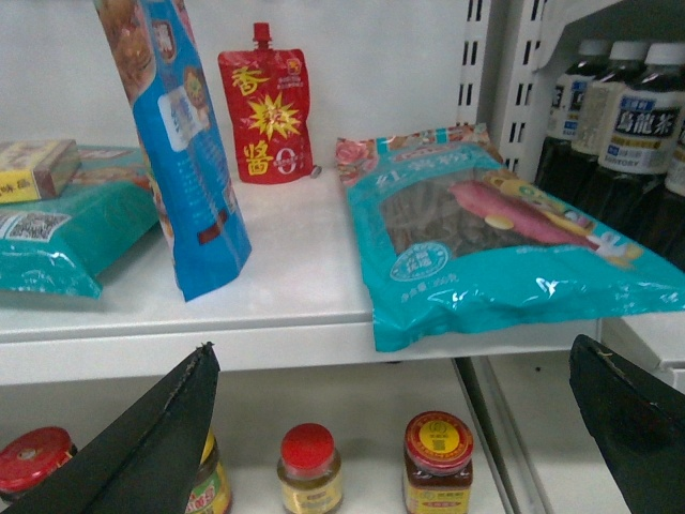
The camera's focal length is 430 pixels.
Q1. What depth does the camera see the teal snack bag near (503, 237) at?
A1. Its depth is about 29.8cm.

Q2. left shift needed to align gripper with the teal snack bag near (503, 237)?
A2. no

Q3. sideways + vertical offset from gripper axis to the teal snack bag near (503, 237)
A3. It's 9.7cm right and 6.3cm down.

